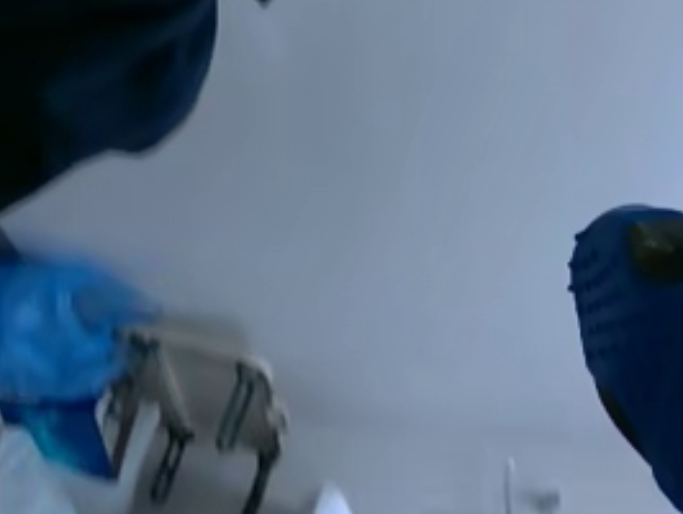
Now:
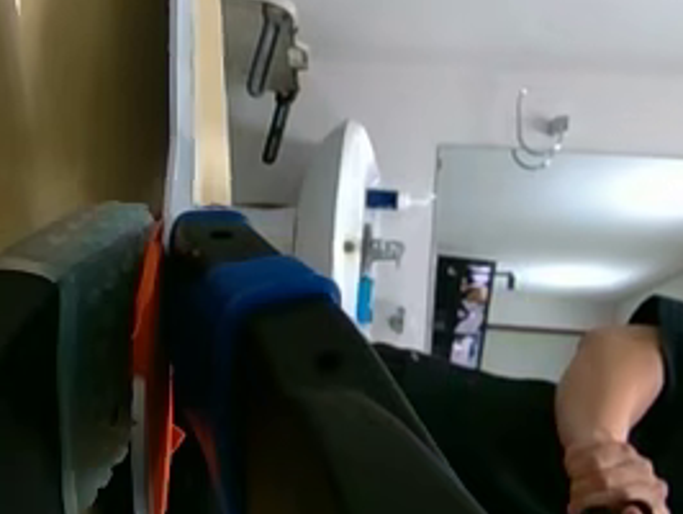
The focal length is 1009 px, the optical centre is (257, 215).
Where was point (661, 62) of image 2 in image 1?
hidden
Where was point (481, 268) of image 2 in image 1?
out of view
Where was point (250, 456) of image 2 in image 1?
on the gripper
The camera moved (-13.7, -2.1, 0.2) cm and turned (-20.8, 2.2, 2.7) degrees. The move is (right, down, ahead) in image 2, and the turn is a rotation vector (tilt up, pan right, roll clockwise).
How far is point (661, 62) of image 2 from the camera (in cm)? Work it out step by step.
Same point in image 1: hidden, so can't triangulate
Depth ≈ 239.5 cm
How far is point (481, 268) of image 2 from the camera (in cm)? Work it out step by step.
Same point in image 1: out of view, so can't triangulate
Depth ≈ 311.6 cm
